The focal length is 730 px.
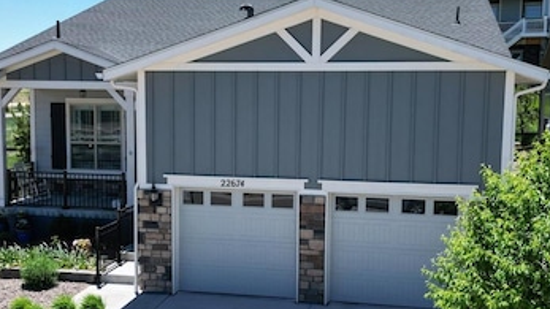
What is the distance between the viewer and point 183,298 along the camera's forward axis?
41.2 ft

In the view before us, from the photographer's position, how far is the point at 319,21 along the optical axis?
11696mm

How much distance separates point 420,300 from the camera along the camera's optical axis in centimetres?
1199

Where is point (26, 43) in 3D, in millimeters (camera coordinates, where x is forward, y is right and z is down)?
(17414, -5899, -2627)

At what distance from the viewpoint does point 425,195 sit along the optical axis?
1161 cm

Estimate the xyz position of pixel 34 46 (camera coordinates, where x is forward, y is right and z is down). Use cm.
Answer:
(1562, -512, -229)

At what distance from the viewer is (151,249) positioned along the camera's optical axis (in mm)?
12825

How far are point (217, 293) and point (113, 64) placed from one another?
5.47 meters

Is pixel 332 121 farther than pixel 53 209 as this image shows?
No

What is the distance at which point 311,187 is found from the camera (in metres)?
12.0

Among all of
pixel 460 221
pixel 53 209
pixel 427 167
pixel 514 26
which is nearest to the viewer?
pixel 460 221

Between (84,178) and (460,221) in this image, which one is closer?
(460,221)

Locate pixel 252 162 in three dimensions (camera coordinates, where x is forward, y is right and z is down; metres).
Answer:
(12.23, -0.37, 0.13)

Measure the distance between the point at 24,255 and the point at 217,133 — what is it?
5035mm

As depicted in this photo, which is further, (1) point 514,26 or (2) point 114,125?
(1) point 514,26

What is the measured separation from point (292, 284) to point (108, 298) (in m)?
3.16

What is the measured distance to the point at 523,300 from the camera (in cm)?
604

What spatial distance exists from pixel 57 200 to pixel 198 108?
6403 millimetres

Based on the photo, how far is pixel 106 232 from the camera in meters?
14.5

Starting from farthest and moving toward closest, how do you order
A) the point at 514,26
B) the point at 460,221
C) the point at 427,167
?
the point at 514,26 → the point at 427,167 → the point at 460,221

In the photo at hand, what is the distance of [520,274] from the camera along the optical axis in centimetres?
605

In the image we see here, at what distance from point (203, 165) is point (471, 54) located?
4.69 metres

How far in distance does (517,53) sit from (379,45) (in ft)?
100
